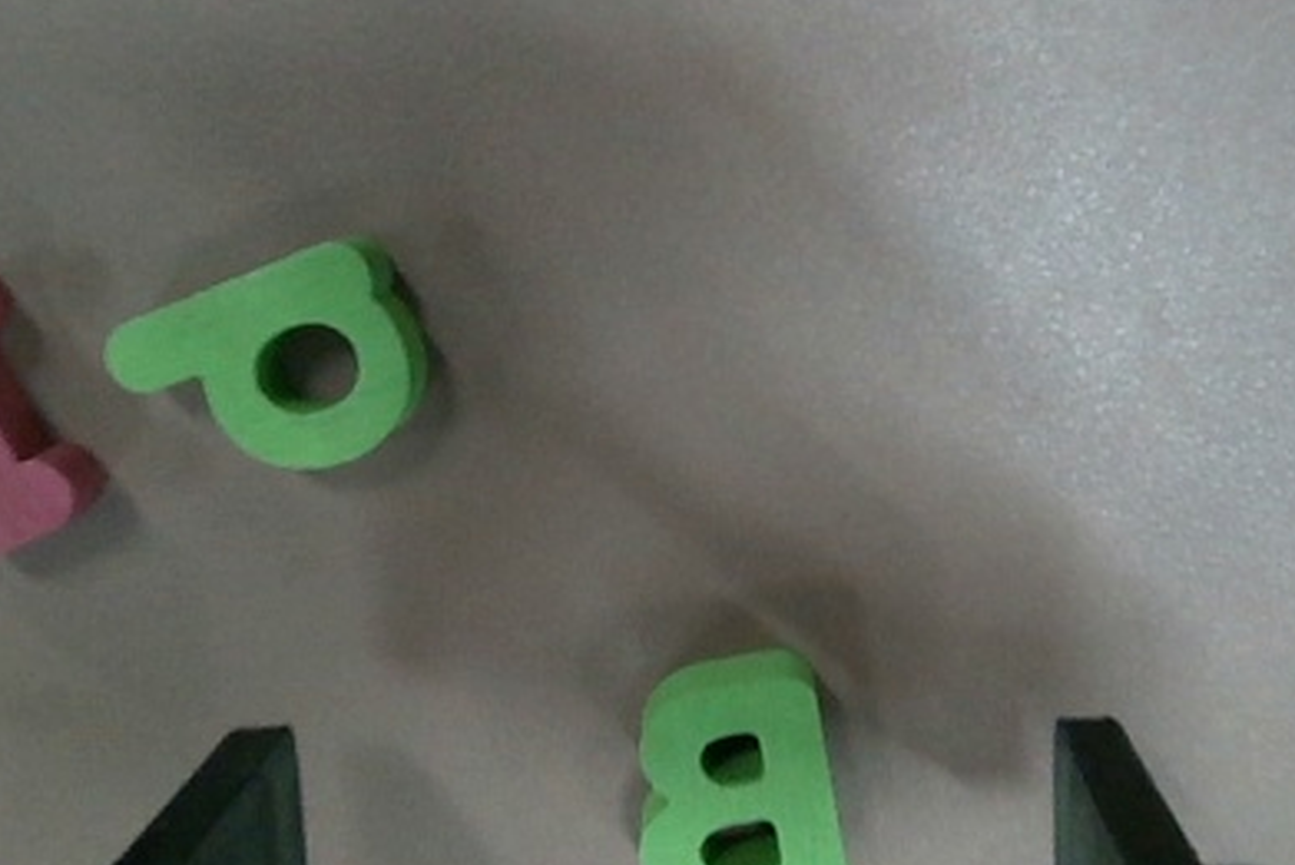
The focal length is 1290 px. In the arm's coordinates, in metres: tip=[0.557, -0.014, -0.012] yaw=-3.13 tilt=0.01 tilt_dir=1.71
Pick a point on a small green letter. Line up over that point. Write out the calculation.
Small green letter: at (740, 823)
Where the gripper would land: (680, 747)
Offset right in the picture ≈ 0.007 m
Offset up in the picture ≈ -0.004 m
Picture right, in the arm's axes = (cos(yaw), sin(yaw)) = (cos(-3.13), sin(-3.13)) = (-1.000, -0.012)
Picture up, in the arm's axes = (-sin(yaw), cos(yaw)) = (0.012, -1.000)
Move = offset right × picture right + offset up × picture up = 0.007 × (-1.000, -0.012) + (-0.004) × (0.012, -1.000) = (-0.007, 0.004) m
Target = tip + move = (0.557, -0.014) + (-0.007, 0.004) = (0.550, -0.010) m
Length of the move = √((-0.007)² + 0.004²) = 0.008 m
Lined up before the move (within 0.02 m)? 0.008 < 0.02, so yes
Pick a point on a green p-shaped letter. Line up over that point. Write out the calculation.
Green p-shaped letter: at (216, 339)
Where the gripper would land: (680, 747)
Offset right in the picture ≈ -0.051 m
Offset up in the picture ≈ 0.056 m
Picture right, in the arm's axes = (cos(yaw), sin(yaw)) = (cos(-3.13), sin(-3.13)) = (-1.000, -0.012)
Picture up, in the arm's axes = (-sin(yaw), cos(yaw)) = (0.012, -1.000)
Move = offset right × picture right + offset up × picture up = -0.051 × (-1.000, -0.012) + 0.056 × (0.012, -1.000) = (0.052, -0.055) m
Target = tip + move = (0.557, -0.014) + (0.052, -0.055) = (0.609, -0.069) m
Length of the move = √(0.052² + (-0.055)²) = 0.076 m
Lined up before the move (within 0.02 m)? 0.076 ≥ 0.02, so no
